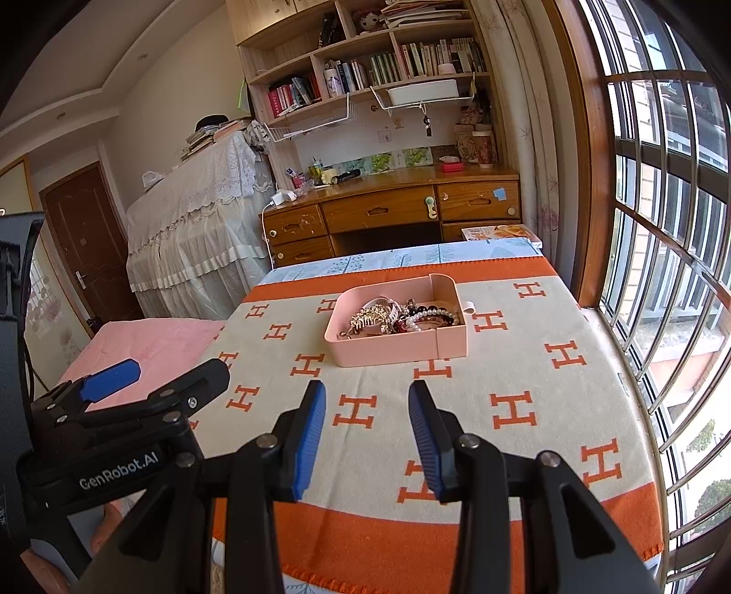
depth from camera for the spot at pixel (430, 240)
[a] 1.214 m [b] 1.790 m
a
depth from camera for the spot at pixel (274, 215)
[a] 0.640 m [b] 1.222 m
b
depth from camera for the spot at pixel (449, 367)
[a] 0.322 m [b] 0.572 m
a
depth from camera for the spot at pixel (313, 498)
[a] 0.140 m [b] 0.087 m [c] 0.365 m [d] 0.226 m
d
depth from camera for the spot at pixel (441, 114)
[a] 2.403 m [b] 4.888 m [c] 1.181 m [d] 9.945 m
c
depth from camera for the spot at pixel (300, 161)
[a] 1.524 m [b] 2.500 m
a
